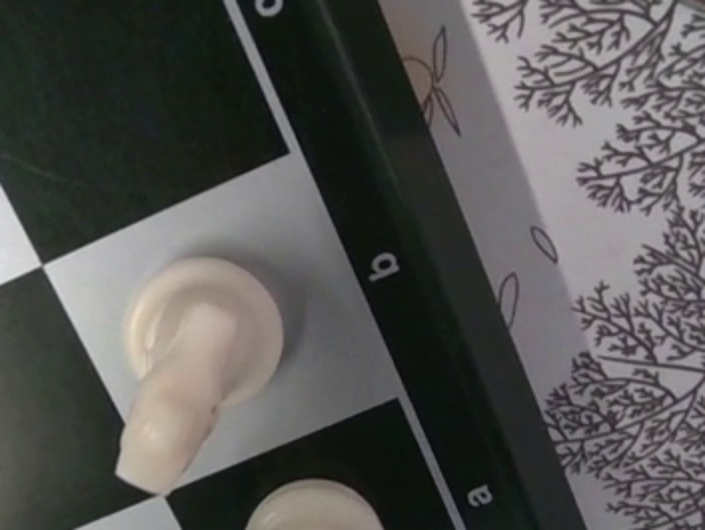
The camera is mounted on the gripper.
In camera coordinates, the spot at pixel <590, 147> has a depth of 12 centimeters.
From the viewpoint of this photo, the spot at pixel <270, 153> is 10 centimeters away.
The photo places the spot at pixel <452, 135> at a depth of 11 centimeters.
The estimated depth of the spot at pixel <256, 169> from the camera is 10 centimeters.
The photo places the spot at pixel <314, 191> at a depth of 10 centimeters.
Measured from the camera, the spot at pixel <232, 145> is 10 centimeters away.
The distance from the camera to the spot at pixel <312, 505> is 10 centimeters.
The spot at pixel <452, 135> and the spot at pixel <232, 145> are 3 centimeters apart.
